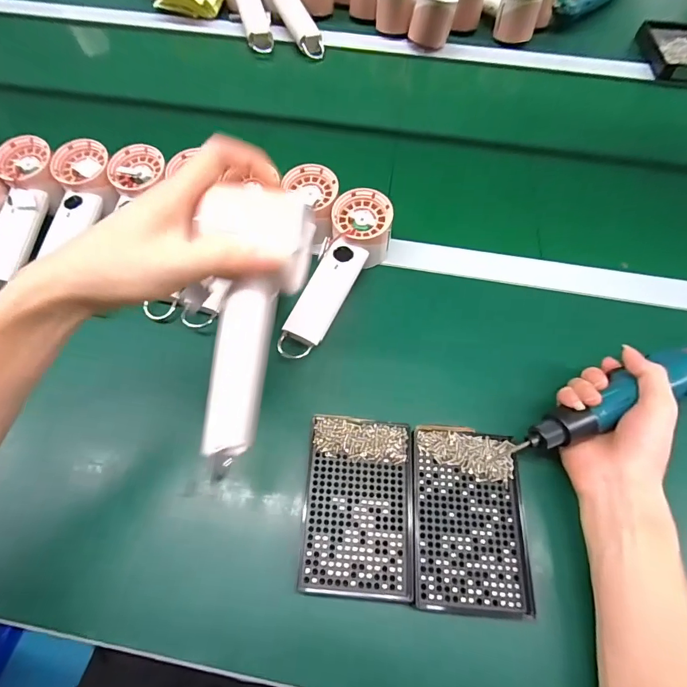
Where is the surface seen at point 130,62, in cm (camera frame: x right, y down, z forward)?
(-44.7, -58.7, 84.7)

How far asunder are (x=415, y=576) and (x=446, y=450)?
0.337ft

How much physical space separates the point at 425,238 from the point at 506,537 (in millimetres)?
409

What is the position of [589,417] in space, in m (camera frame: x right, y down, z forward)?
(0.197, 0.060, 0.332)

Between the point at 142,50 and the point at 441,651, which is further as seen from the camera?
the point at 142,50

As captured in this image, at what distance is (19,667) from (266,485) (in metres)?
0.928

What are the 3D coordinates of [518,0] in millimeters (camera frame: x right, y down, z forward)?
(273, -540, 666)

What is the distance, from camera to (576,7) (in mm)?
714

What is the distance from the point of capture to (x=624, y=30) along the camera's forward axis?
2.542 ft

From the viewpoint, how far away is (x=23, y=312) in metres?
0.216

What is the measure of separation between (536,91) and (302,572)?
77.0 centimetres

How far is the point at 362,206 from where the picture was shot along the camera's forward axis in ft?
1.453

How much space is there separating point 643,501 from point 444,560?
0.148 metres

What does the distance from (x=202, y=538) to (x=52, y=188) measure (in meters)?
0.436

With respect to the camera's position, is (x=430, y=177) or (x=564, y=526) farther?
(x=430, y=177)

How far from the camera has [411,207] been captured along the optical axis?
59.1 cm

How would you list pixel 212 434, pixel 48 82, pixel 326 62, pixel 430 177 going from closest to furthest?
pixel 212 434, pixel 430 177, pixel 326 62, pixel 48 82

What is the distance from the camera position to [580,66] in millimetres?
672

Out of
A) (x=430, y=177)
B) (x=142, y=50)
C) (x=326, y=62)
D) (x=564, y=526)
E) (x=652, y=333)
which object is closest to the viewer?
(x=564, y=526)

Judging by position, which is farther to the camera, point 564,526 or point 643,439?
point 564,526

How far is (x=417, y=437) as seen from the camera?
356 millimetres

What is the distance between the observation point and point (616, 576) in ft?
0.953

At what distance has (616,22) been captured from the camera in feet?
2.619
